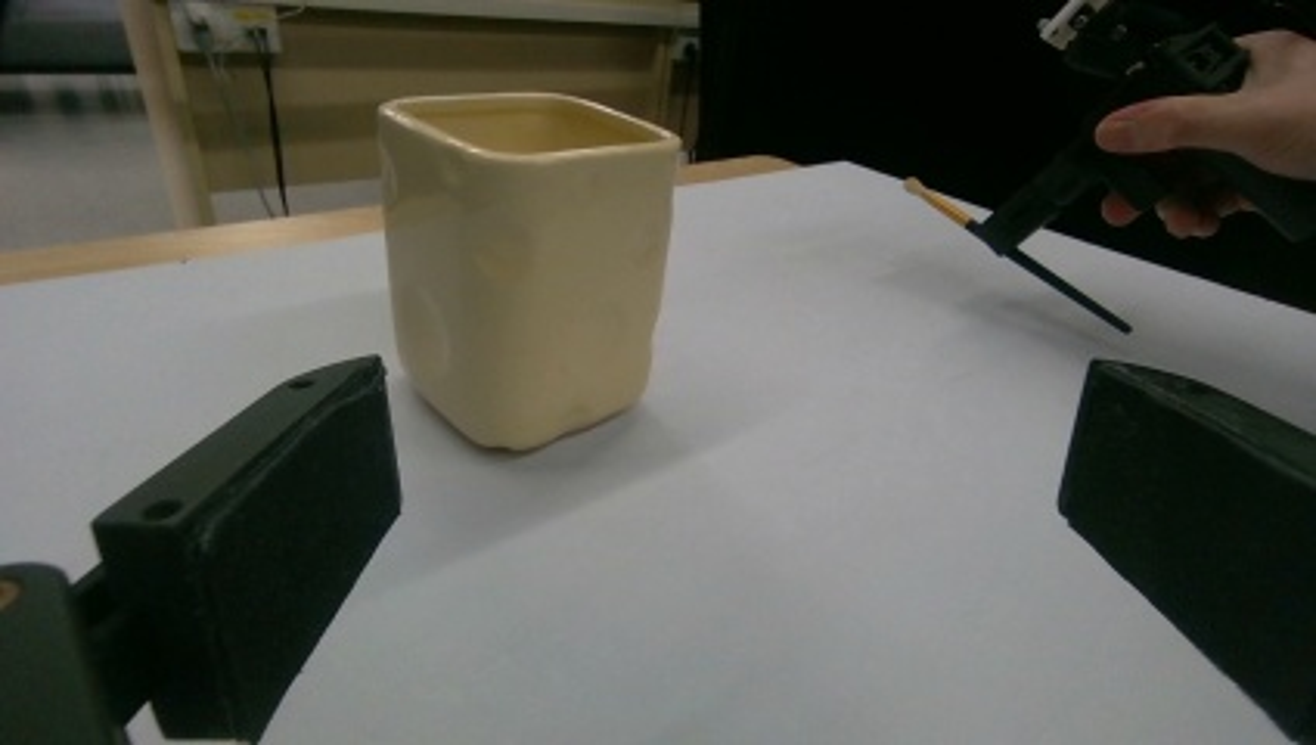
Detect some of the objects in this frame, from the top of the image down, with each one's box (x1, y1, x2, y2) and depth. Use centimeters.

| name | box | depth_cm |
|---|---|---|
| white power socket | [670, 31, 698, 62] | 189.2 |
| cream ceramic cup | [379, 93, 680, 450] | 20.1 |

